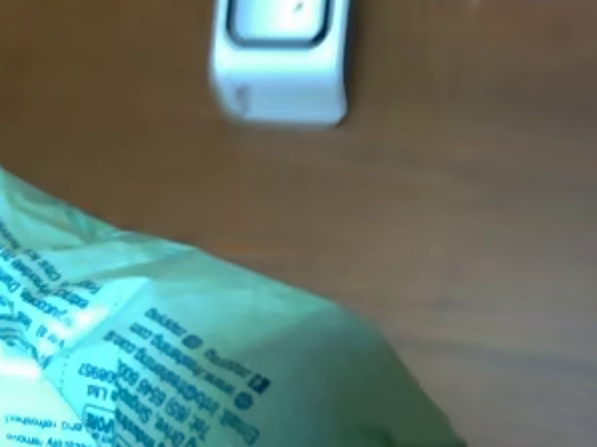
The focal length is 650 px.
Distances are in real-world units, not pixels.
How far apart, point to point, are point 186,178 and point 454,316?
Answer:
212 millimetres
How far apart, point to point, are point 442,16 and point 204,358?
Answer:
449 millimetres
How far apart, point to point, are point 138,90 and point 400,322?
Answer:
278 millimetres
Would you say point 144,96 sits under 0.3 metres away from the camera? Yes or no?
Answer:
No
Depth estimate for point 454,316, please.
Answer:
407 millimetres
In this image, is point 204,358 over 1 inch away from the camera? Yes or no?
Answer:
Yes
